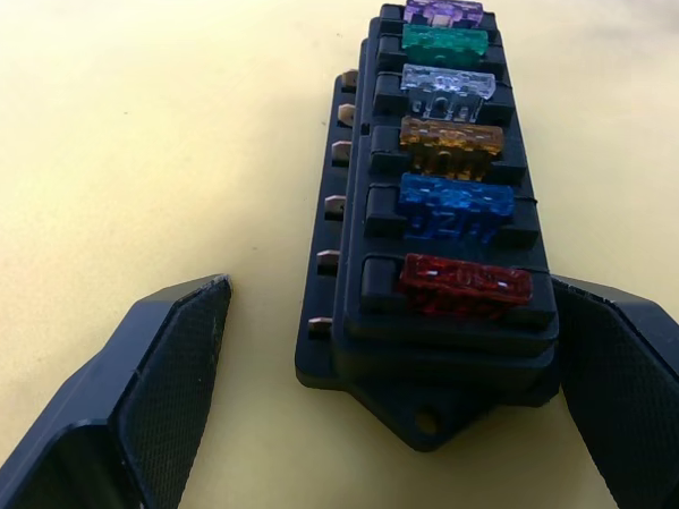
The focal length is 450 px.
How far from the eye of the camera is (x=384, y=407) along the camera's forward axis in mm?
80

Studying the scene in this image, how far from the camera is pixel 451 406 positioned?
0.080 metres

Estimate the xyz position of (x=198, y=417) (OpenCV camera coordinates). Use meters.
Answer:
(-0.026, 0.030, 0.081)

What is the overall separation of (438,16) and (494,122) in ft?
0.116

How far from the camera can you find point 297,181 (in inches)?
4.78

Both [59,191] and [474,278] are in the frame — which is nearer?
[474,278]

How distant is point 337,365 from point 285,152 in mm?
69

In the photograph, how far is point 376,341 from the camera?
76mm

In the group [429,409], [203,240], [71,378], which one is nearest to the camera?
[71,378]

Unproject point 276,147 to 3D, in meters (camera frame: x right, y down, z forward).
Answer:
(-0.018, -0.031, 0.129)

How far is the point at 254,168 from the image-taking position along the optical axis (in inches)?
4.86

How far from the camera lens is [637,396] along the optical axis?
6.7 cm

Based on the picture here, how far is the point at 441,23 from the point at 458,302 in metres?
0.080

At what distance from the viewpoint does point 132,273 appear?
0.103 meters

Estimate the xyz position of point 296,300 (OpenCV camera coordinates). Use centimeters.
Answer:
(-1.0, 1.1, 10.1)

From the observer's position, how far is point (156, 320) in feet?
0.230

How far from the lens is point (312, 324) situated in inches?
3.48

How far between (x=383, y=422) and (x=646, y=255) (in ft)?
0.270

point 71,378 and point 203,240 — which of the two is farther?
point 203,240

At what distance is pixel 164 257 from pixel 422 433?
6.9 centimetres

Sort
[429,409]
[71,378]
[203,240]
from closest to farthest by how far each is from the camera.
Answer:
[71,378] → [429,409] → [203,240]

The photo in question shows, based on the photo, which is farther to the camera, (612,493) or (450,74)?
(450,74)

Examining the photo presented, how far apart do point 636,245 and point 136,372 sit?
11.9 centimetres
